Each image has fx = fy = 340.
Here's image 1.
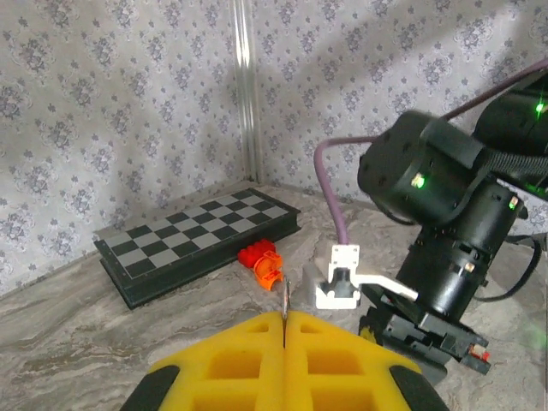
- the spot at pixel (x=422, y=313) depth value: 226 millimeters
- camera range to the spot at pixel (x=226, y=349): 71 millimeters
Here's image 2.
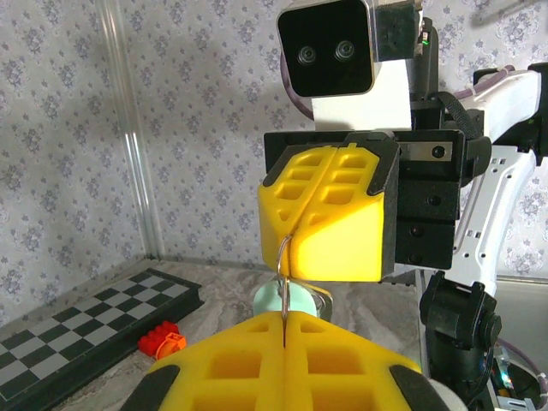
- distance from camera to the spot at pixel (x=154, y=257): 1004 millimeters
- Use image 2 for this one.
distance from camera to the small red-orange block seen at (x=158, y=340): 567 millimeters
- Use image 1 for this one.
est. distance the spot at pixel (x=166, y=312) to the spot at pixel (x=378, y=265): 354 millimeters
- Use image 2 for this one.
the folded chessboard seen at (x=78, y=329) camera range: 579 millimeters
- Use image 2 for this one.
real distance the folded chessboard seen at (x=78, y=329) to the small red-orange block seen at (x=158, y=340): 146 millimeters
